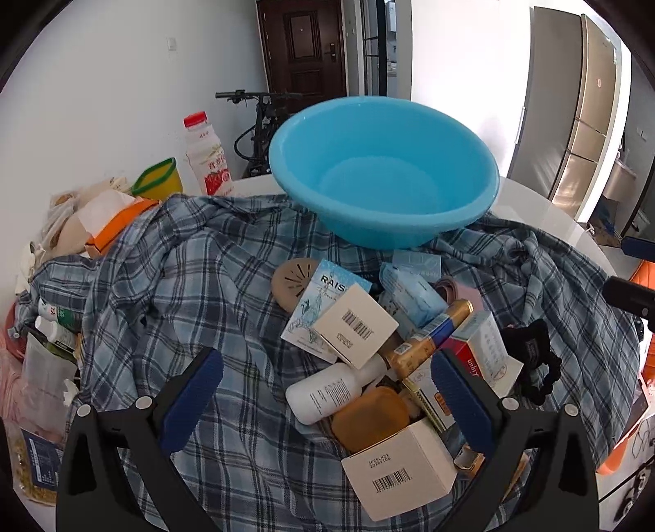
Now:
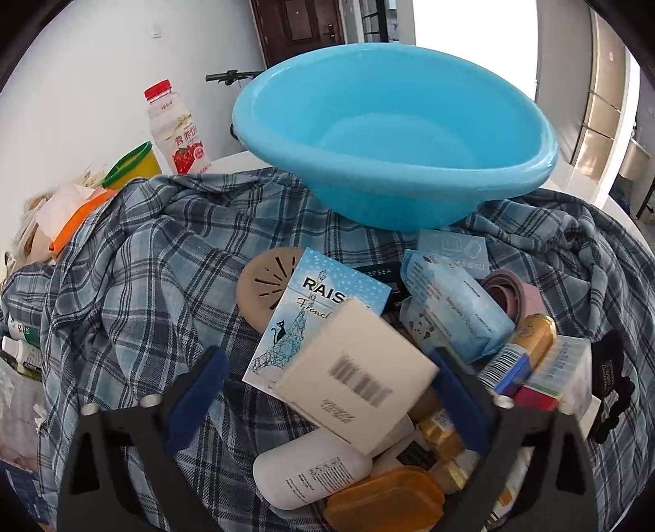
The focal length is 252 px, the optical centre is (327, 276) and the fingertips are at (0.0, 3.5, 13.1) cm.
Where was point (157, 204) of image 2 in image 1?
[202, 218]
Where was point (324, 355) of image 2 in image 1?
[337, 310]
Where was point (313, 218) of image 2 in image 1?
[319, 238]
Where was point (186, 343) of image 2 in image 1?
[241, 315]
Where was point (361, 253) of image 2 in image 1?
[353, 264]
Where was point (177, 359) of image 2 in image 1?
[226, 330]
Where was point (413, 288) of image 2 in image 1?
[386, 285]
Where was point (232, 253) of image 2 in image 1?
[263, 260]
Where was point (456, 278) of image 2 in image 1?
[413, 279]
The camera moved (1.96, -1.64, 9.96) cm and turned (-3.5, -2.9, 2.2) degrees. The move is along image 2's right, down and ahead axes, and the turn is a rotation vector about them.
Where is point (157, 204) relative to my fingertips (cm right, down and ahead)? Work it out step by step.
In image 1: (202, 218)
Lens distortion: too large to triangulate
Depth ≈ 21.0 cm
Right of the camera ≈ -17.6 cm
Down from the camera ≈ -7.5 cm
From the fingertips = (right, down, depth) − fingertips = (-17.6, -7.5, 21.0) − (0.0, 3.5, 13.1) = (-17.6, -11.0, 7.9) cm
Between the fingers? no
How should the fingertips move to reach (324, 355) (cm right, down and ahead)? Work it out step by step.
In image 1: (337, 310)
Lens distortion: small
With the camera's turn undone = (337, 310) rotated by (3.5, 2.9, -2.2) degrees = (351, 294)
Disparity in y = 294 − 355 = -61 px
Pixels from centre = 294 − 276 = 18 px
Depth = (focal length × move down − pixels from centre × move ahead) / disparity = (252 × (-1.64) − 18 × 9.96) / (-61) = (-413.28 − 179.28) / (-61) = -592.56 / (-61) = 9.7 cm
Right of the camera = (x − centre x) × depth / focal length = (324 − 327) × 9.7 / 252 = -0.1 cm
Down from the camera = (y − centre y) × depth / focal length = (355 − 276) × 9.7 / 252 = 3.0 cm
From the fingertips = (right, down, depth) − fingertips = (-0.1, 3.0, 9.7) − (0.0, 3.5, 13.1) = (-0.1, -0.5, -3.4) cm
Between the fingers? maybe
